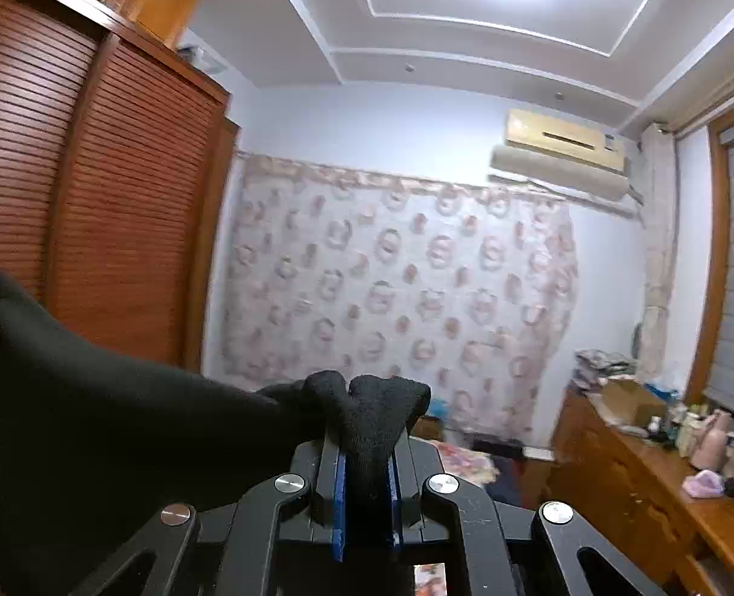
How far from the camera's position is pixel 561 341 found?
6.537 ft

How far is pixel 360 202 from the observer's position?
222.5 centimetres

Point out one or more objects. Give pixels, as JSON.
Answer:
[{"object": "wooden wardrobe", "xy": [35, 178]}, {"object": "fabric", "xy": [78, 424]}]

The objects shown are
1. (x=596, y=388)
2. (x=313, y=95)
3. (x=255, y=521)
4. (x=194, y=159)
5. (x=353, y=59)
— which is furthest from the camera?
(x=313, y=95)

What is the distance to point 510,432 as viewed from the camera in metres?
2.035

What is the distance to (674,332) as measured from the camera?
146.1 centimetres

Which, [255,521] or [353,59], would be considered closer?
[255,521]

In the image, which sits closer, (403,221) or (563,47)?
(563,47)

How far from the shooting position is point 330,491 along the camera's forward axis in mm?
73

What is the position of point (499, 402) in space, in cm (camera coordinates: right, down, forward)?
(77.5, 60.5, 205.5)

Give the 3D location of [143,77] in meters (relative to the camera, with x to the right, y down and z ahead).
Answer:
(-0.743, -0.752, 0.941)

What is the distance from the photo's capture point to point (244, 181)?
93.38 inches

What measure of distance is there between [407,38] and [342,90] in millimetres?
670

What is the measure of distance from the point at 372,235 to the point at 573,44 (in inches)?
62.18

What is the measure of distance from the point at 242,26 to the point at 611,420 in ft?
9.062

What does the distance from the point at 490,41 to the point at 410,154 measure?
854mm

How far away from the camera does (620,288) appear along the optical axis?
74.78 inches

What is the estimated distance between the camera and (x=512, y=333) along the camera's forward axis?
2.041 metres
